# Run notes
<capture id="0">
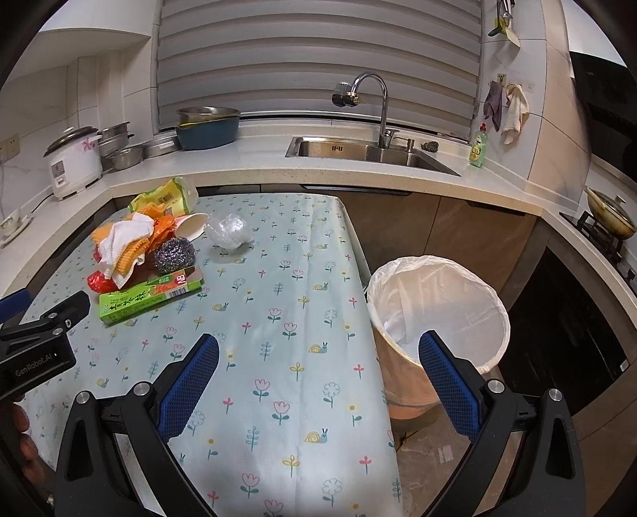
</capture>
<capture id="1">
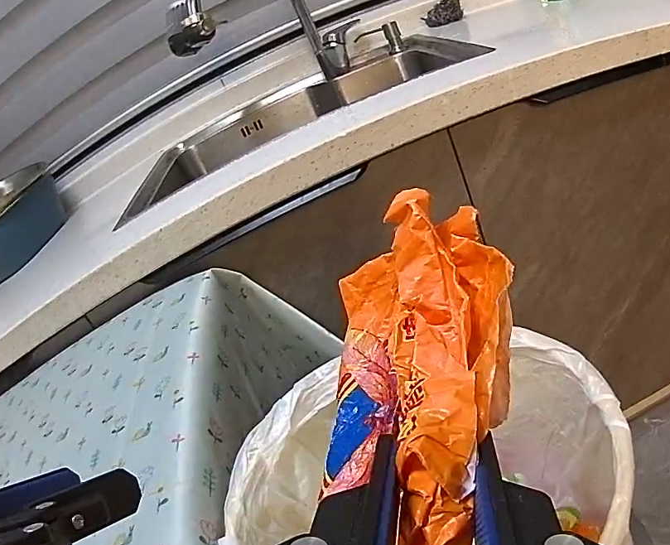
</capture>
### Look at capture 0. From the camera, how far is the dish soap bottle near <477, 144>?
Roughly 86.9 centimeters from the viewpoint.

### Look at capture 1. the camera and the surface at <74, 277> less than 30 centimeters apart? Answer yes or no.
no

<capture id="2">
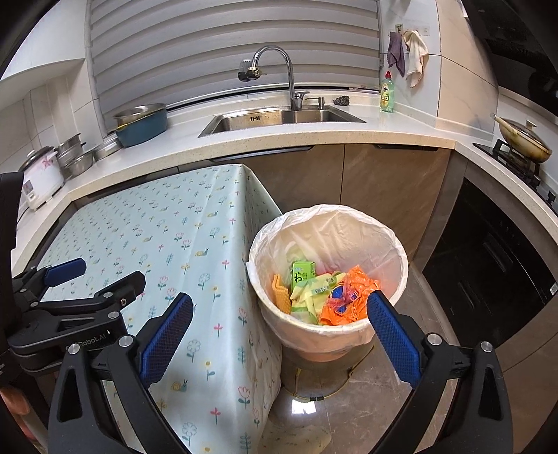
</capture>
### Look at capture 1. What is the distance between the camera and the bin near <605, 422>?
I'd say 23.1 centimeters.

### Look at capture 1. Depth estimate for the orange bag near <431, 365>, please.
About 12.5 centimeters from the camera.

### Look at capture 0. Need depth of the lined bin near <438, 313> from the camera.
The depth is 47.9 centimeters.

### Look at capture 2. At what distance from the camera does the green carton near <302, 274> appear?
I'd estimate 43.9 centimeters.

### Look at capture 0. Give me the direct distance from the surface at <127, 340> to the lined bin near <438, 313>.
Straight line: 55.6 centimeters.

